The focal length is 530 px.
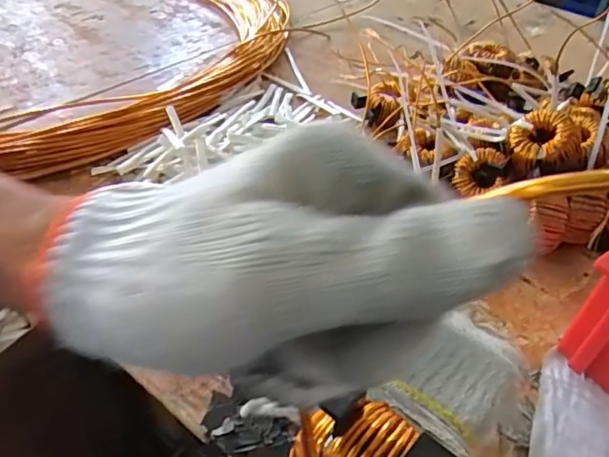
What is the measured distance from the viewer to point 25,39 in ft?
3.040

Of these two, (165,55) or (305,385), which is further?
(165,55)

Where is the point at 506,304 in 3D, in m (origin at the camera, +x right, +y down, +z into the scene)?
(0.207, 0.078, 0.541)

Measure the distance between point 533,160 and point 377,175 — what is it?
481 mm

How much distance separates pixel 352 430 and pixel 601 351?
32.0 centimetres

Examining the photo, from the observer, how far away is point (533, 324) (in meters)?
0.527

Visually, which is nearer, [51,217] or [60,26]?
[51,217]

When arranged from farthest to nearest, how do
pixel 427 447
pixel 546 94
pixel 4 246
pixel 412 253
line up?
1. pixel 546 94
2. pixel 427 447
3. pixel 4 246
4. pixel 412 253

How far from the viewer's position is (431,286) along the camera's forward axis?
12.6 centimetres

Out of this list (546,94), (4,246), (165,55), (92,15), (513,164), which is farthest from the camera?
(92,15)

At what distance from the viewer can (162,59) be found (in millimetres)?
905

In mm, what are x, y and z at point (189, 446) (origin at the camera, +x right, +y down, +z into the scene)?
(-261, 496, 1203)

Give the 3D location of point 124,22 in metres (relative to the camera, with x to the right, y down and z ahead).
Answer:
(-0.347, -0.397, 1.016)

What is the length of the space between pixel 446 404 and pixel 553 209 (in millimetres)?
330

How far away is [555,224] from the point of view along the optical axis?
55.9 centimetres

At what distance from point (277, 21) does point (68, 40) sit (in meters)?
0.381

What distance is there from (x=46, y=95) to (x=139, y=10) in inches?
14.79

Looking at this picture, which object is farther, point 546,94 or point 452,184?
point 546,94

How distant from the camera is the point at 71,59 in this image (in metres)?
0.890

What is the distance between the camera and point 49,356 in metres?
0.793

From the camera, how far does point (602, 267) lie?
0.428 metres

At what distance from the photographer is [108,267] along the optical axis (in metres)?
0.151

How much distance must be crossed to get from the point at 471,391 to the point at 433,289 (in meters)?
0.231
